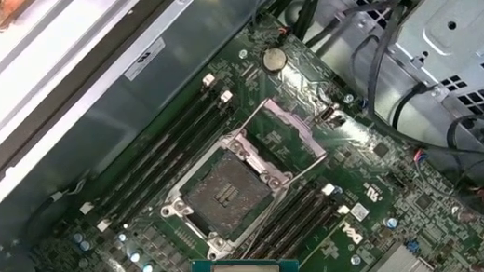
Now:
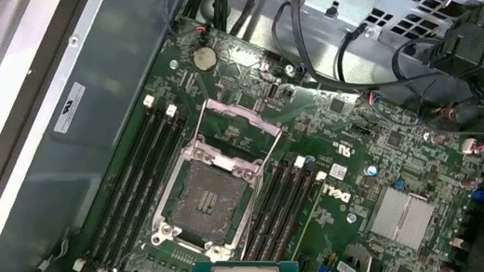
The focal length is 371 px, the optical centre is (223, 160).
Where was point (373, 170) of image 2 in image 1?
[393, 223]
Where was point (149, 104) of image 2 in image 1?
[207, 83]
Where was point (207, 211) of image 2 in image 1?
[223, 203]
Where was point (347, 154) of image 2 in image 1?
[374, 198]
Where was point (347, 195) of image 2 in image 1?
[359, 237]
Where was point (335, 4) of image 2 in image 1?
[424, 54]
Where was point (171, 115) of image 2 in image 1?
[224, 100]
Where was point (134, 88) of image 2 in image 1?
[198, 62]
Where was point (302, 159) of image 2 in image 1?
[332, 188]
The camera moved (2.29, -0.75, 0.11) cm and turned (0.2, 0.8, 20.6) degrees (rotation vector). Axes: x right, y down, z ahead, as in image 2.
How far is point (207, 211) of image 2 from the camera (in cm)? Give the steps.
Match in image 1: (223, 203)
Lens distortion: small
Without the rotation = (223, 203) rotated by (-0.2, -0.8, -20.6) degrees = (233, 202)
Disparity in x = 233 - 207 = 26 px
Pixels from centre = 233 - 223 = 10 px
Depth = (focal length × move right - pixels from centre × move ahead) / disparity = (371 × 2.29 - 10 × 0.11) / 26 = (849.59 - 1.1) / 26 = 848.49 / 26 = 32.6 cm
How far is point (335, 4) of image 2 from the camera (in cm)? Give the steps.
Match in image 1: (424, 54)
Lens distortion: small
Without the rotation = (424, 54) rotated by (-0.2, -0.8, -20.6) degrees = (368, -6)
Disparity in x = 368 - 335 = 33 px
Pixels from centre = 368 - 223 = 145 px
Depth = (focal length × move right - pixels from centre × move ahead) / disparity = (371 × 2.29 - 145 × 0.11) / 33 = (849.59 - 15.95) / 33 = 833.64 / 33 = 25.3 cm
